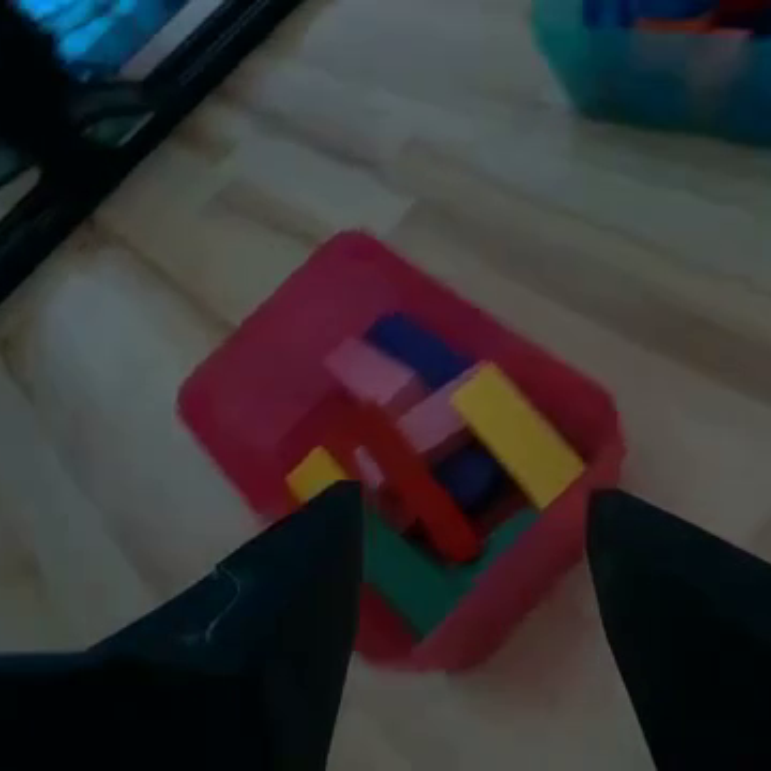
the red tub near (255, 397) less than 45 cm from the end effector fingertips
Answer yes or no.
Yes.

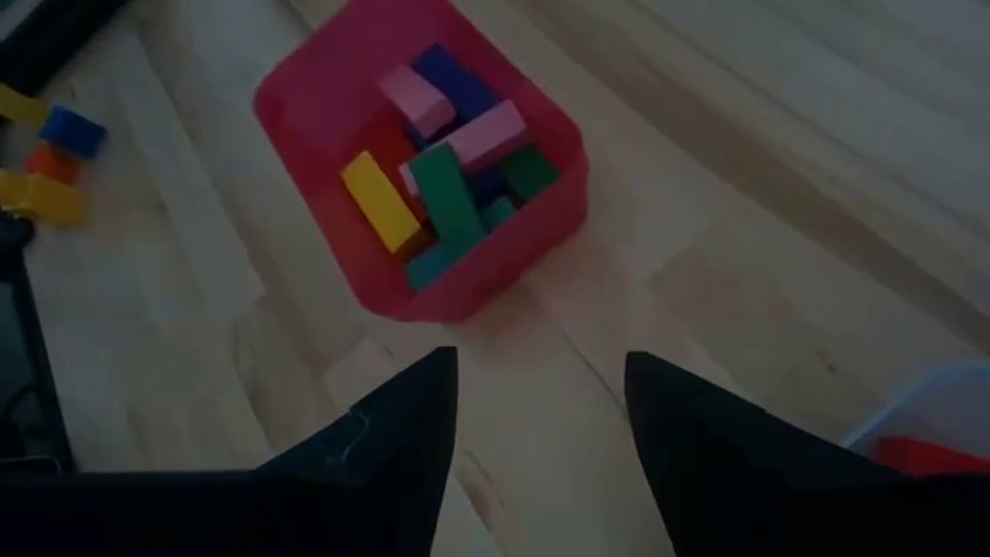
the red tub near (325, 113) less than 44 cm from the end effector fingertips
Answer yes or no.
Yes.

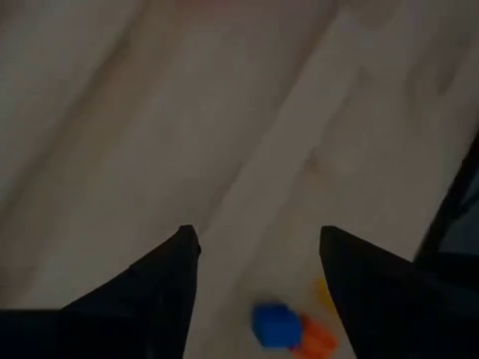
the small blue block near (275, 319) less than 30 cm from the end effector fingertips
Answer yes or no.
Yes.

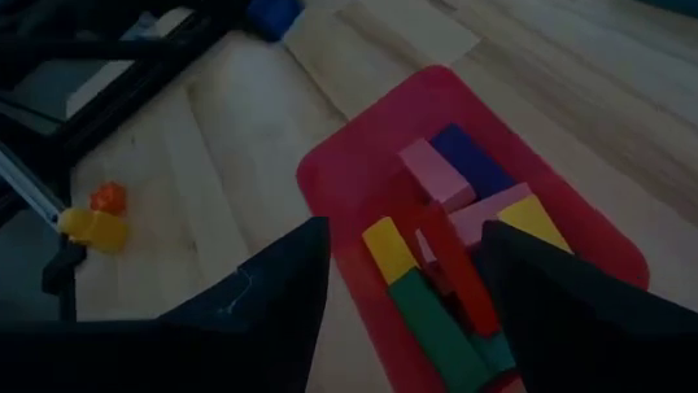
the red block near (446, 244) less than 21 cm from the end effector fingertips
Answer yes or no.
Yes.

